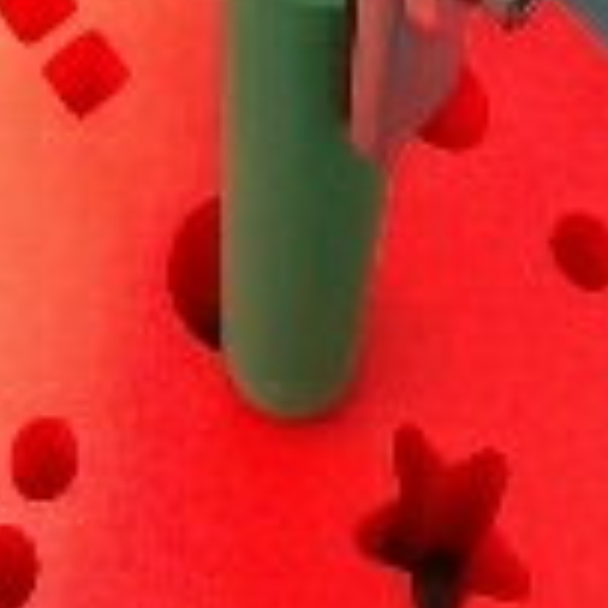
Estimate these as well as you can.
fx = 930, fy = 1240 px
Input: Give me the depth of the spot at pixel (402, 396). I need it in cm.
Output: Looks like 22.0 centimetres.
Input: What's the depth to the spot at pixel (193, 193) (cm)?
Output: The depth is 23.6 centimetres.
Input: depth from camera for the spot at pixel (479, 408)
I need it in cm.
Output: 22.1 centimetres or so.
